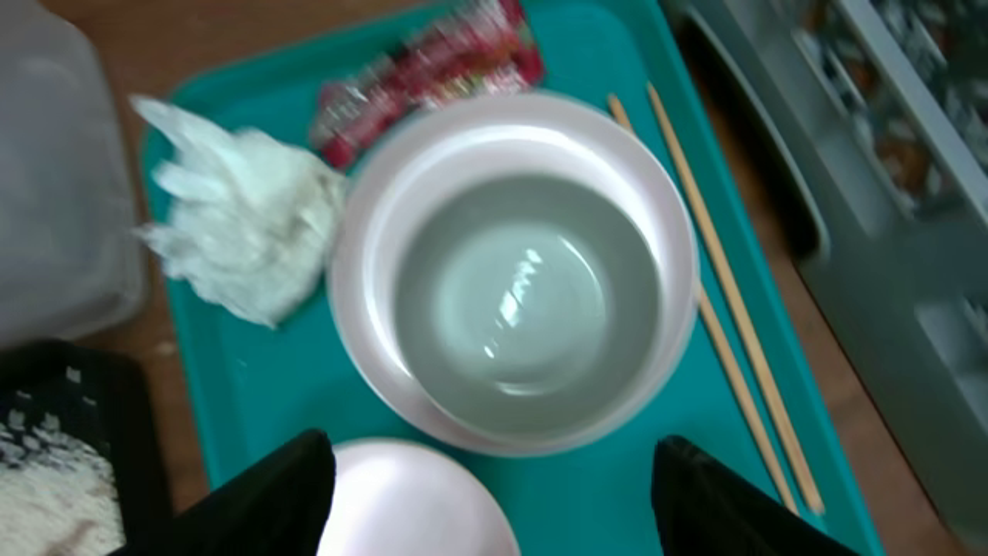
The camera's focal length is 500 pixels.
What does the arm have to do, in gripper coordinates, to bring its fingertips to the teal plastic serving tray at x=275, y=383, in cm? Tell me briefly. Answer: It's 11.8 cm left, 9.6 cm down and 14.5 cm forward.
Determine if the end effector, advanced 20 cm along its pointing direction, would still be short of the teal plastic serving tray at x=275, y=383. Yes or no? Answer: No
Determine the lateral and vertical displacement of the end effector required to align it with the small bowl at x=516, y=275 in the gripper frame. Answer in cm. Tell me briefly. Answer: Go 1.1 cm right and 4.3 cm down.
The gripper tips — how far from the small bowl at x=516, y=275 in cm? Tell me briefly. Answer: It measures 17.4 cm.
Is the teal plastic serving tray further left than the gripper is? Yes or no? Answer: Yes
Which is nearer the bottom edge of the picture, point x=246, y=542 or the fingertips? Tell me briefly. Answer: Point x=246, y=542 is closer to the bottom edge than the fingertips.
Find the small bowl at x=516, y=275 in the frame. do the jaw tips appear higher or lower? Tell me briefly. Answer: The jaw tips are lower in the frame.
